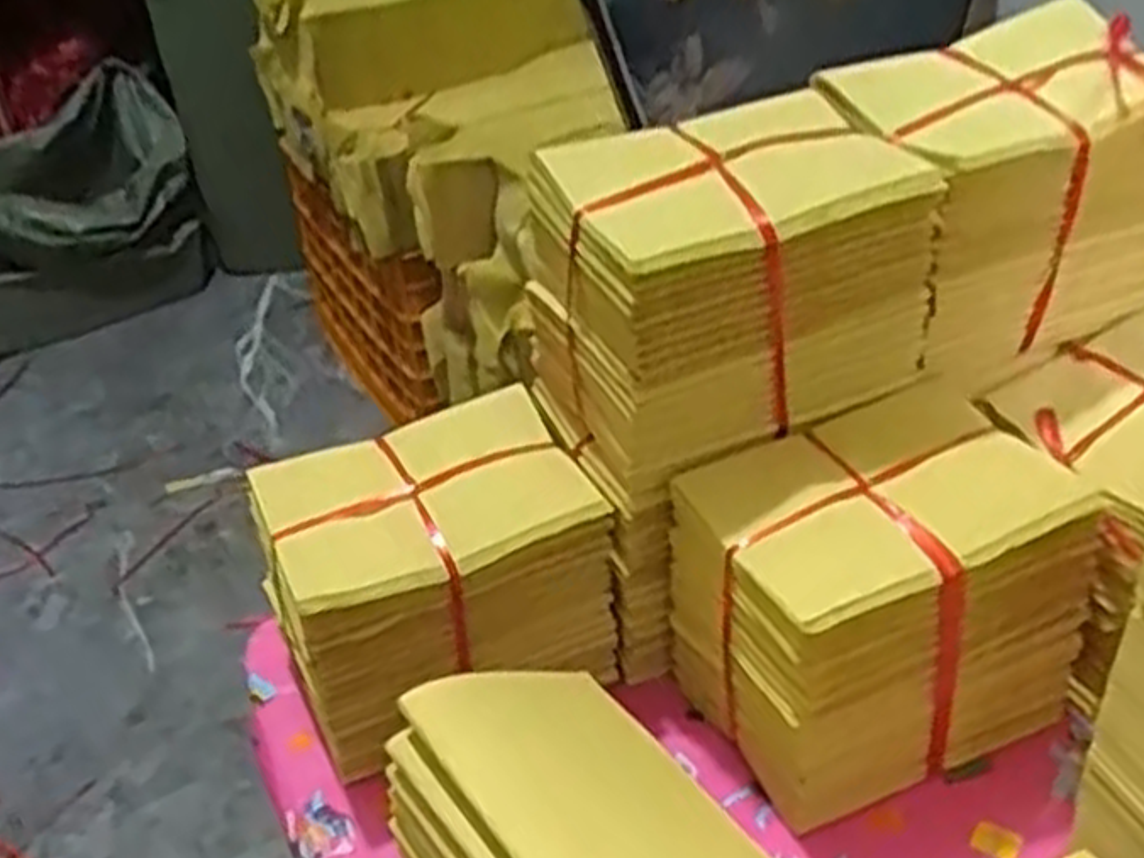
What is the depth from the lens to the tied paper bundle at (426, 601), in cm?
64.0
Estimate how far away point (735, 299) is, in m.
0.53
